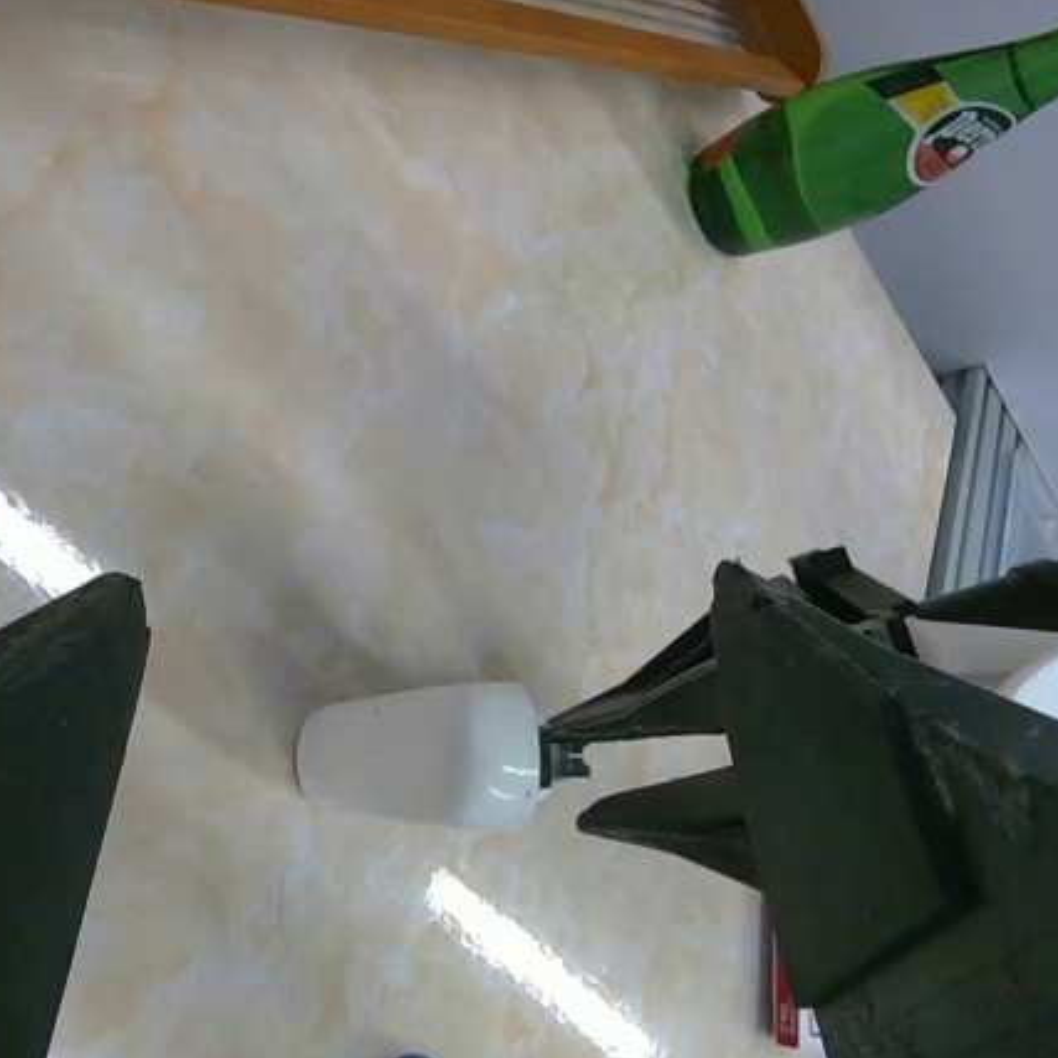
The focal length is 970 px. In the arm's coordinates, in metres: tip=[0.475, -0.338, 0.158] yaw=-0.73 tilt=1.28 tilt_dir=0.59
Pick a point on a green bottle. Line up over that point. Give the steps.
Green bottle: at (858, 144)
Where the gripper would land: (95, 670)
Gap right in the picture ≈ 0.290 m
Gap up in the picture ≈ 0.245 m
Picture right, in the arm's axes = (cos(yaw), sin(yaw)) = (cos(-0.73), sin(-0.73)) = (0.745, -0.667)
Picture up, in the arm's axes = (-sin(yaw), cos(yaw)) = (0.667, 0.745)
Move = gap right * picture right + gap up * picture up = 0.290 * (0.745, -0.667) + 0.245 * (0.667, 0.745) = (0.379, -0.011) m
New position = tip + move = (0.475, -0.338) + (0.379, -0.011) = (0.854, -0.349) m
Length of the move = sqrt(0.379^2 + (-0.011)^2) = 0.379 m
Lined up before moving (within 0.02 m)? 0.379 >= 0.02, so no
